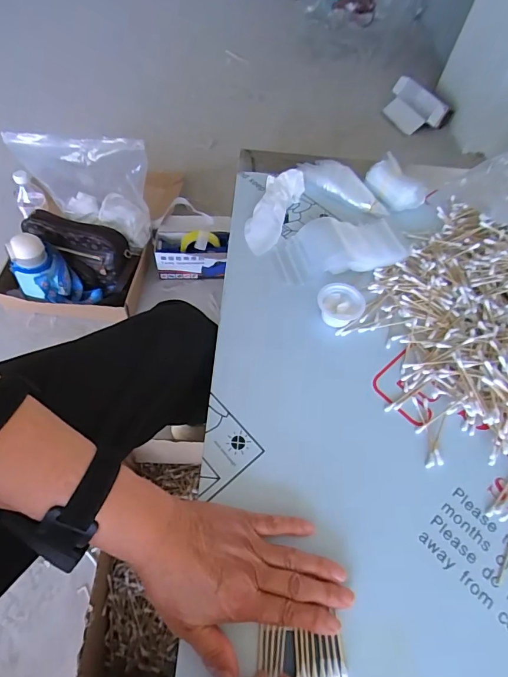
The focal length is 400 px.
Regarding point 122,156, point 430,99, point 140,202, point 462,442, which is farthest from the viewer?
point 430,99

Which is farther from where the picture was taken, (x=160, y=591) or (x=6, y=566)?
(x=6, y=566)

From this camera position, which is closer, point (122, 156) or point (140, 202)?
point (122, 156)

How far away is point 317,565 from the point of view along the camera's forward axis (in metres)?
0.33

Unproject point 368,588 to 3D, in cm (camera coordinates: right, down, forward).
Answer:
(9.6, 21.0, 33.2)

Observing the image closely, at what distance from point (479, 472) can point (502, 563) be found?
7.8cm

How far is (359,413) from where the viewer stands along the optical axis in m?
0.42

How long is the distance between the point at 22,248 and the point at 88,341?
22.47 inches

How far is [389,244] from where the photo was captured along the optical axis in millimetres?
511

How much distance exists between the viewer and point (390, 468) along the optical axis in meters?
0.39

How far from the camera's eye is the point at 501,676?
305mm

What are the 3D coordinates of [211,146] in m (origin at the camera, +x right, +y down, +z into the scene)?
(-0.157, -0.706, 1.455)

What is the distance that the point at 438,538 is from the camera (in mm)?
356

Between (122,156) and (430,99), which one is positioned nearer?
(122,156)

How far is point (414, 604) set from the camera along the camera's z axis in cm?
32.8

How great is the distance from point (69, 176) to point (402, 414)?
92.0 cm

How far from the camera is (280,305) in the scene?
1.608ft

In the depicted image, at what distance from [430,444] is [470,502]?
0.06 metres

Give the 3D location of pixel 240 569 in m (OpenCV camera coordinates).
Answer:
(-0.010, 0.180, 0.309)

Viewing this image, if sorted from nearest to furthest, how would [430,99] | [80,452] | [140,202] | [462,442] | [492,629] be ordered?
[80,452] < [492,629] < [462,442] < [140,202] < [430,99]

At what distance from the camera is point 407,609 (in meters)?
0.33

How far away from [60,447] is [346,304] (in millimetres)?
326

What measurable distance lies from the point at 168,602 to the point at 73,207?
984 millimetres
